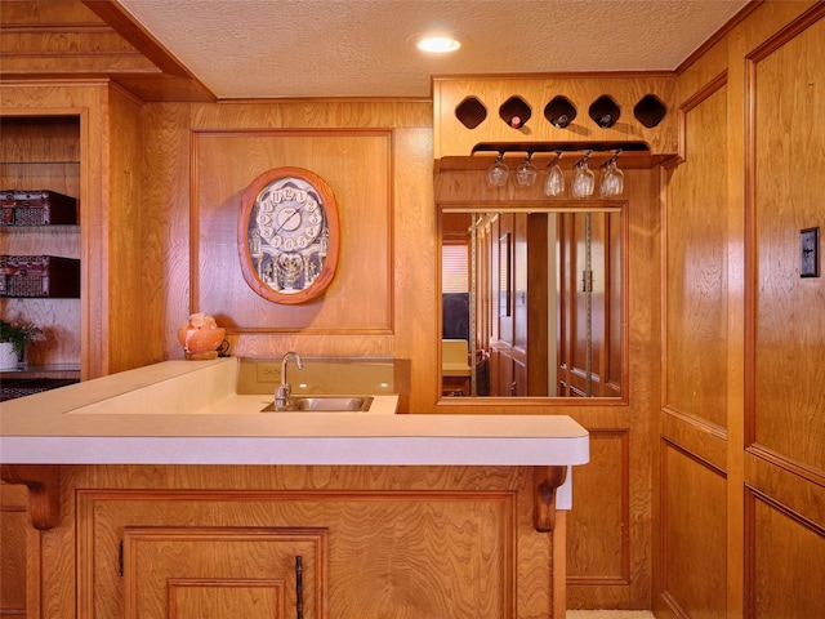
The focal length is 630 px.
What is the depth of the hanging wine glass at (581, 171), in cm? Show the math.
Edges: (585, 152), (585, 198)
Real span ≈ 18.0 cm
Span in pixels = 198 − 152 = 46 px
Distance = focal length × real span / span in pixels = 630 × 18.0 / 46 = 246.5 cm
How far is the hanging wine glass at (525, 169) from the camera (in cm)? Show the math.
Edges: (526, 152), (526, 187)
Real span ≈ 14.0 cm
Span in pixels = 187 − 152 = 35 px
Distance = focal length × real span / span in pixels = 630 × 14.0 / 35 = 252.0 cm
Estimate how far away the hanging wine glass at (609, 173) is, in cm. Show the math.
Edges: (614, 151), (613, 197)
Real span ≈ 17.9 cm
Span in pixels = √((614 − 613)² + (197 − 151)²) = 46 px
Distance = focal length × real span / span in pixels = 630 × 17.9 / 46 = 245.2 cm
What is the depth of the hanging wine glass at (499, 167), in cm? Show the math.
Edges: (499, 152), (499, 187)
Real span ≈ 14.2 cm
Span in pixels = 187 − 152 = 35 px
Distance = focal length × real span / span in pixels = 630 × 14.2 / 35 = 255.6 cm
